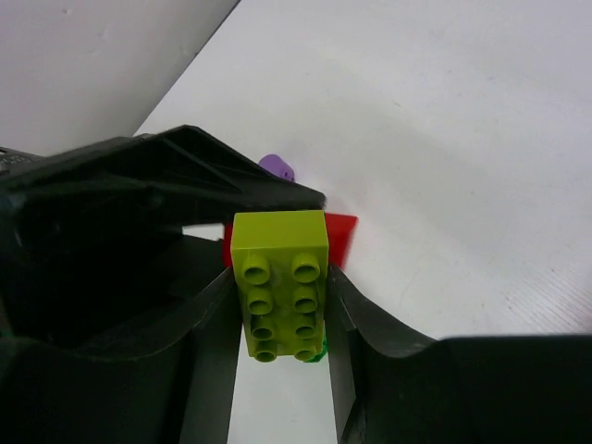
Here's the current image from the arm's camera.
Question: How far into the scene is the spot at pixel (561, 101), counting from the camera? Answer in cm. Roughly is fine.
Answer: 34 centimetres

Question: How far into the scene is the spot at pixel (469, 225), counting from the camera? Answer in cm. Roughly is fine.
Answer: 35 centimetres

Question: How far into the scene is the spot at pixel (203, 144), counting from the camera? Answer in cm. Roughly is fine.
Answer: 18 centimetres

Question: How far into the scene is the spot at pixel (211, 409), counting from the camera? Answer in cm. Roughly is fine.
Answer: 9 centimetres

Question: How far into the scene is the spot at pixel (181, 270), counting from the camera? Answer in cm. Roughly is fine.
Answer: 18 centimetres

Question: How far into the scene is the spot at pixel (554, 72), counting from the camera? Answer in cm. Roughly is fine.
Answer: 35 centimetres

